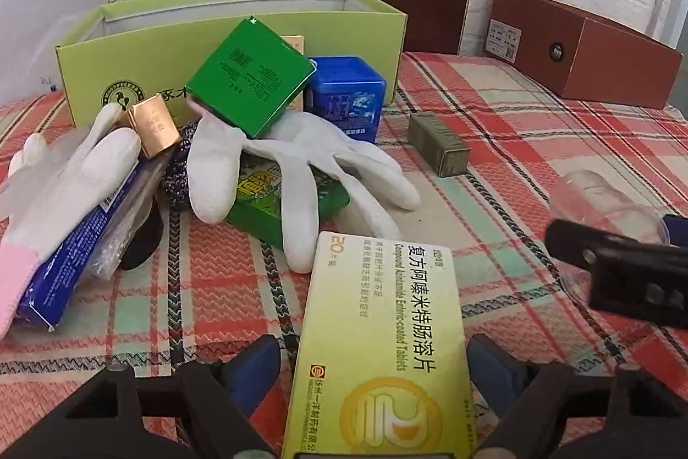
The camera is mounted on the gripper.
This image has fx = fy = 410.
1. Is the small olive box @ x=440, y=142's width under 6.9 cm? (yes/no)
yes
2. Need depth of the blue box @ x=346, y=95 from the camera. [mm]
Maybe 270 mm.
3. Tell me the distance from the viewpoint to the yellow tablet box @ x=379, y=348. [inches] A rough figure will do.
Close to 6 in.
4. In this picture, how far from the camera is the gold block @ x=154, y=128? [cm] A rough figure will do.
Depth: 20 cm.
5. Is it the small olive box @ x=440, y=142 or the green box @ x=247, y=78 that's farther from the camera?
The small olive box is more distant.
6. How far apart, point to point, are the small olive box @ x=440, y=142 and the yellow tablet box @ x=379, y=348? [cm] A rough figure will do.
Estimated: 19 cm.
